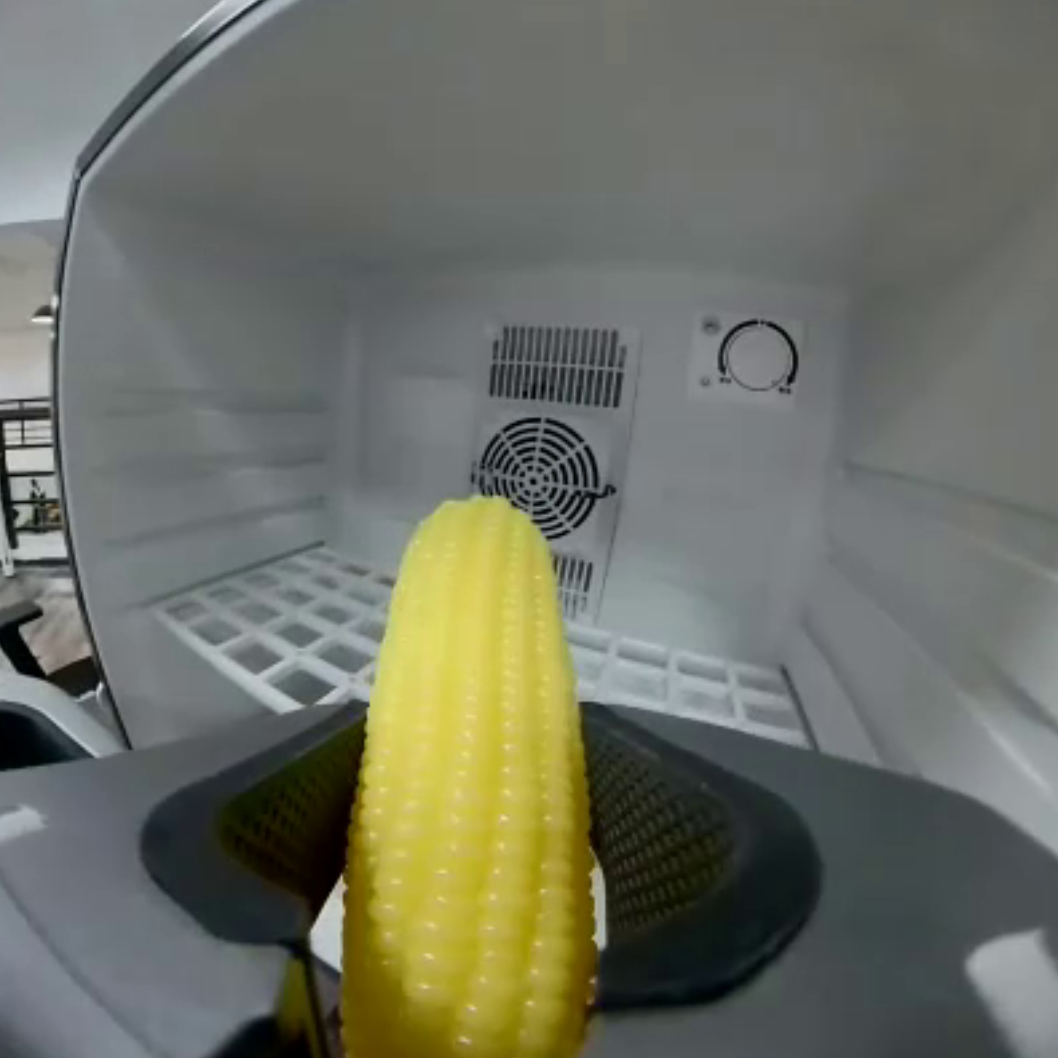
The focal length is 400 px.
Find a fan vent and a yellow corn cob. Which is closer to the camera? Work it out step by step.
Fan vent: pixel (542, 464), depth ≈ 26.0 cm
Yellow corn cob: pixel (470, 826), depth ≈ 6.2 cm
Comparison: 6.2 < 26.0
Closer to the camera: yellow corn cob
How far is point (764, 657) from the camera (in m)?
0.22
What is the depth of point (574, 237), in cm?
19.7
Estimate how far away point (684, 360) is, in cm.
21.8
